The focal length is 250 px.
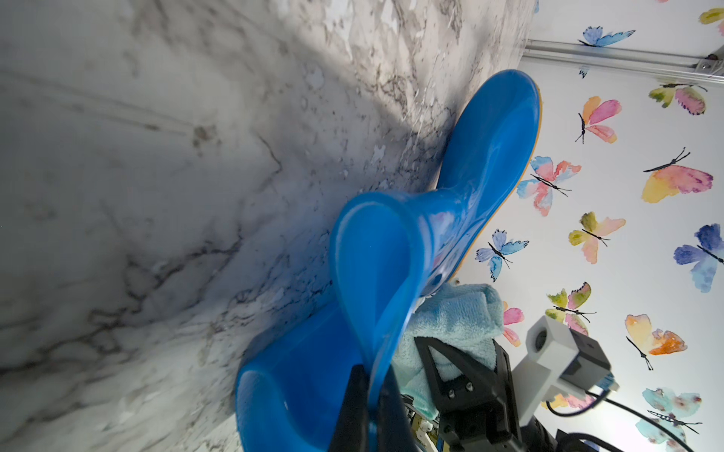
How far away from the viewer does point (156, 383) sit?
0.078 meters

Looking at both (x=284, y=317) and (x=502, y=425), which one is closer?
(x=284, y=317)

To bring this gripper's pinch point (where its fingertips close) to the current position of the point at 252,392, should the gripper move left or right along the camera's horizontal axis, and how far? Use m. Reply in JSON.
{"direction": "left", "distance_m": 0.047}

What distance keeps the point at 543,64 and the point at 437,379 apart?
33.33 inches

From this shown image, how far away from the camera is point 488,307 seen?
23.8 cm

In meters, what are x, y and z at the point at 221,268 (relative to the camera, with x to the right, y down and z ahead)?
(-0.048, 0.012, 0.084)

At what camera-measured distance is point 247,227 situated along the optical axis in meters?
0.087

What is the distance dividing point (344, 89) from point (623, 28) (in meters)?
0.811

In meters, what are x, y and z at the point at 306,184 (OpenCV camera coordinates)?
(-0.024, -0.018, 0.106)

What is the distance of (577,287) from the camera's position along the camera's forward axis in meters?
0.678

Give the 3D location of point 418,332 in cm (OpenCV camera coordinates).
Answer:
(5.2, 9.2, 24.6)

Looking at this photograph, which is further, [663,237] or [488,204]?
[663,237]

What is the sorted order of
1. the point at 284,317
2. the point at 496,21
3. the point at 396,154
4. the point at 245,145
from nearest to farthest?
1. the point at 245,145
2. the point at 284,317
3. the point at 396,154
4. the point at 496,21

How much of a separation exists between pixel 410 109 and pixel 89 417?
0.190 metres

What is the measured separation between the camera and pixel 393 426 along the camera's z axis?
66 millimetres

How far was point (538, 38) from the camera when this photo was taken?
2.148ft

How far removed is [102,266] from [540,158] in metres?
0.880

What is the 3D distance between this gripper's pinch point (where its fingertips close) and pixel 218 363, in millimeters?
57

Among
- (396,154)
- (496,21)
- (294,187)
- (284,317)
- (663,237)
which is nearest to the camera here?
(294,187)

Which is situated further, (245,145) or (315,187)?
(315,187)

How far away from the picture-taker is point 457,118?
0.973ft

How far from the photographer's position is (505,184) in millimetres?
223

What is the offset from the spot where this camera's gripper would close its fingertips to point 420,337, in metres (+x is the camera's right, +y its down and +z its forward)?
(0.054, 0.048, 0.154)

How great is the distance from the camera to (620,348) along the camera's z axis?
25.21 inches

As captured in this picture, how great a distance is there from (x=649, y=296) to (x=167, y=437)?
0.936m

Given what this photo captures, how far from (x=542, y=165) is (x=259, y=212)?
83.5cm

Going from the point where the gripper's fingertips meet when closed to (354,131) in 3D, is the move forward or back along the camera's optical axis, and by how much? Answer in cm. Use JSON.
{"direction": "forward", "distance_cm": 2.7}
